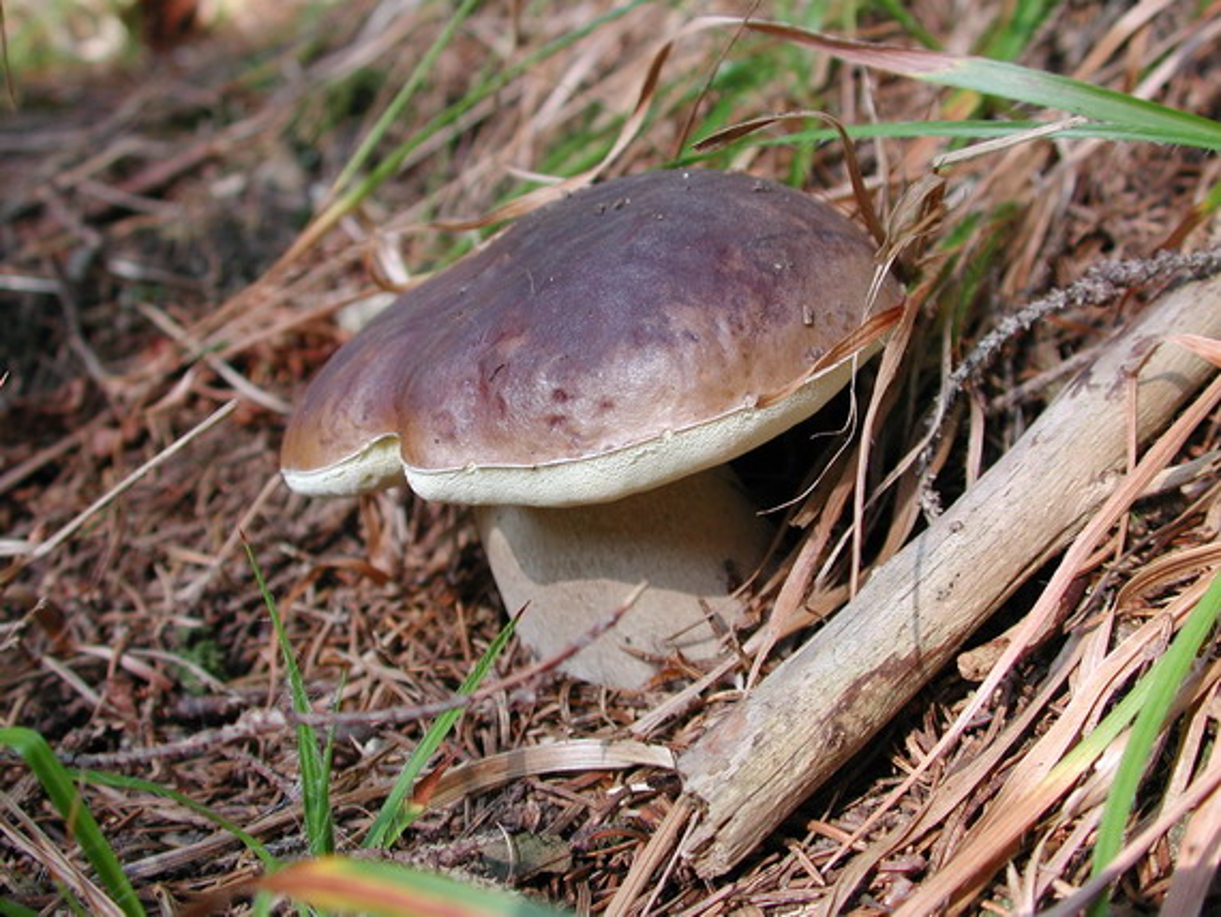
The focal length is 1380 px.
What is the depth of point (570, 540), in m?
0.274
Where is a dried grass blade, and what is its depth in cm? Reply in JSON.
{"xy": [547, 765], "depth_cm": 25.1}
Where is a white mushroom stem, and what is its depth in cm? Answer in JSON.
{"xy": [622, 558], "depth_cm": 27.1}
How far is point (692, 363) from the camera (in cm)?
22.2
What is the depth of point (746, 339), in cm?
22.6
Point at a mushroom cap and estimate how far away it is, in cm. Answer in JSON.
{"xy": [596, 350], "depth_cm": 22.6}
